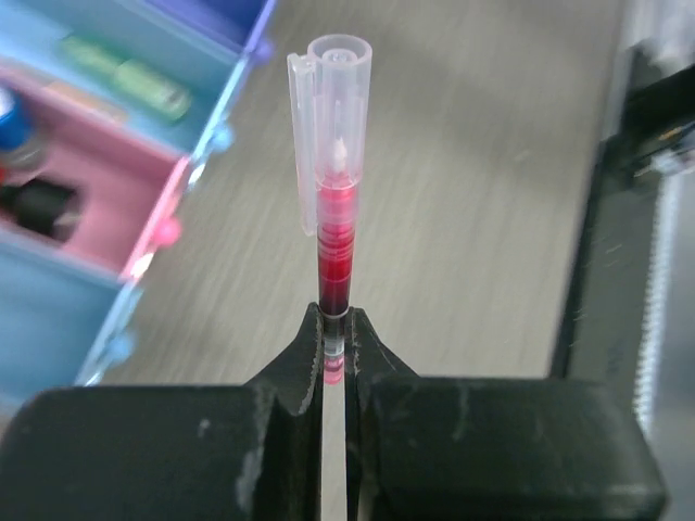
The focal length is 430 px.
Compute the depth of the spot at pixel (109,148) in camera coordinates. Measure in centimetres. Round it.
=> Seen from the camera, the spot at pixel (109,148) lies at a depth of 25 centimetres.
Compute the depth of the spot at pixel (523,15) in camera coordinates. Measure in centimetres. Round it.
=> Seen from the camera, the spot at pixel (523,15) lies at a depth of 48 centimetres.
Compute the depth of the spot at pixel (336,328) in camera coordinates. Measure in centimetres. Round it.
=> Seen from the camera, the spot at pixel (336,328) lies at a depth of 14 centimetres.
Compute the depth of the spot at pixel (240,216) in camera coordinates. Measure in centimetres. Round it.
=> Seen from the camera, the spot at pixel (240,216) lies at a depth of 32 centimetres.
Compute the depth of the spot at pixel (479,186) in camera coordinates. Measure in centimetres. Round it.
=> Seen from the camera, the spot at pixel (479,186) lies at a depth of 42 centimetres.
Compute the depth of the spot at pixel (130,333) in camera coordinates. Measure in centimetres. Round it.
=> Seen from the camera, the spot at pixel (130,333) lies at a depth of 28 centimetres.
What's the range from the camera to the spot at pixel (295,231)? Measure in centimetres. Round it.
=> The depth at the spot at pixel (295,231) is 34 centimetres.
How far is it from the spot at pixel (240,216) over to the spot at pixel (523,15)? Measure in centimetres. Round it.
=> In the real scene, the spot at pixel (240,216) and the spot at pixel (523,15) are separated by 41 centimetres, point to point.
